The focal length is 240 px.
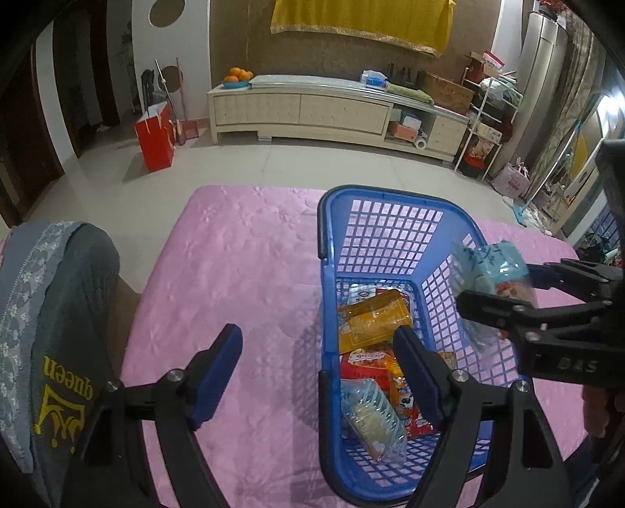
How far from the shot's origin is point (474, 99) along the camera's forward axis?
108.5 cm

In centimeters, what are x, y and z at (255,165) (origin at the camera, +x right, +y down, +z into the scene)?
(-33.3, -53.5, 121.8)

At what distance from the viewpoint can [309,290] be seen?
302 mm

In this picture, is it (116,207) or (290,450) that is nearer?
(290,450)

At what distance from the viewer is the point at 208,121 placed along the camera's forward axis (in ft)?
4.891

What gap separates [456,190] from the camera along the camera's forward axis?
131.1cm

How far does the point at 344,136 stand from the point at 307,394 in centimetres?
148.8

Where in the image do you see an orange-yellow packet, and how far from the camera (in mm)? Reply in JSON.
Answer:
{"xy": [370, 321], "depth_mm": 250}

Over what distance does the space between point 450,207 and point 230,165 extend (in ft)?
4.109

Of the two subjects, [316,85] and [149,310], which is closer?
[149,310]

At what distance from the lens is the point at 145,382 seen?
0.199 meters

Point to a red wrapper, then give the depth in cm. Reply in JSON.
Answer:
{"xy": [363, 364], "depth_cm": 22.6}

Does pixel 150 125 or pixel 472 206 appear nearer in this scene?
pixel 150 125

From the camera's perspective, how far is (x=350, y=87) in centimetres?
111.1

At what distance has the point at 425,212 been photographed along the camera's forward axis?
246 millimetres

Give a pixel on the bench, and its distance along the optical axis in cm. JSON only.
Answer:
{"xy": [242, 281], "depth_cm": 29.7}

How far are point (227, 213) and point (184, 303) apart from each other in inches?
6.61

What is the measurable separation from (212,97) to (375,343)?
5.038ft

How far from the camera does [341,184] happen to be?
117.2 centimetres

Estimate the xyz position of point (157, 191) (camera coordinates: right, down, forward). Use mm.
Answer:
(-856, -380, 1048)
